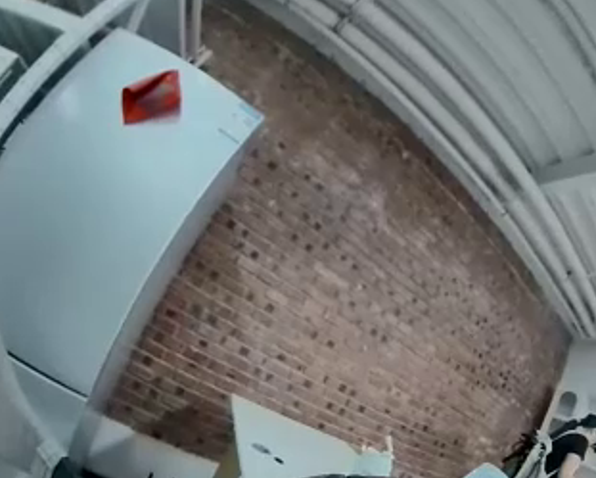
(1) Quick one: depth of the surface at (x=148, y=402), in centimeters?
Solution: Around 110.9 centimeters
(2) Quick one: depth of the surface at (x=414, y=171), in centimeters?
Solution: Around 178.3 centimeters
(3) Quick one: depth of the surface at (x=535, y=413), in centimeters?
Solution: Around 187.2 centimeters
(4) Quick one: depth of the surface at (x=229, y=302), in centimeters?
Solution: Around 131.3 centimeters
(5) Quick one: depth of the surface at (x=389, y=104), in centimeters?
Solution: Around 180.5 centimeters
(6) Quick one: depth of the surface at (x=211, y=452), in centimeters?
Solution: Around 112.7 centimeters
